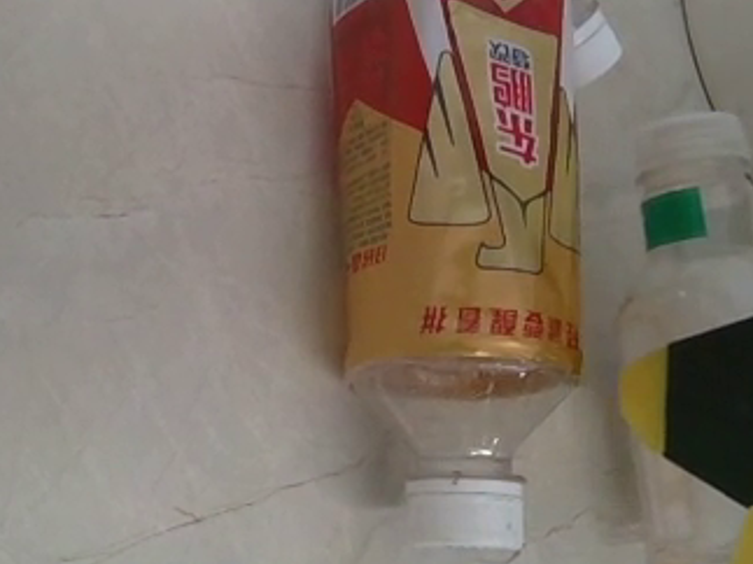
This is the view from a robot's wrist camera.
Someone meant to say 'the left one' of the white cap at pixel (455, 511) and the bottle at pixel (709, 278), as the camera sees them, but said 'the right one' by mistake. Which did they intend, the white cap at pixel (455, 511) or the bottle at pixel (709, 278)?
The white cap.
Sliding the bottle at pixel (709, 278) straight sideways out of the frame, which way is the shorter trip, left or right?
Right.
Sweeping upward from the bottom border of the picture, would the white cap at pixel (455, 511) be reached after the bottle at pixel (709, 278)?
No.
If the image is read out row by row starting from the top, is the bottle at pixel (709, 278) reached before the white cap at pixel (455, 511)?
Yes.
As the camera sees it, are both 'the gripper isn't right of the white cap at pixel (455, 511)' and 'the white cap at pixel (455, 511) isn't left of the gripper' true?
Yes.
